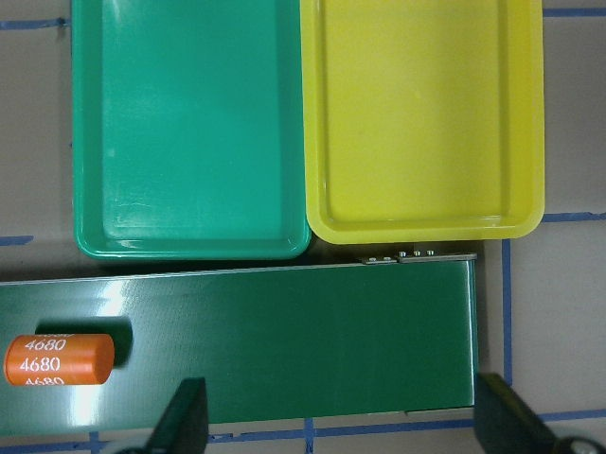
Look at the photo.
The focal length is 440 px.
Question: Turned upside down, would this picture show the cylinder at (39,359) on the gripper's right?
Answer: yes

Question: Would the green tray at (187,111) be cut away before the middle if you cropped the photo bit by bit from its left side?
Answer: yes

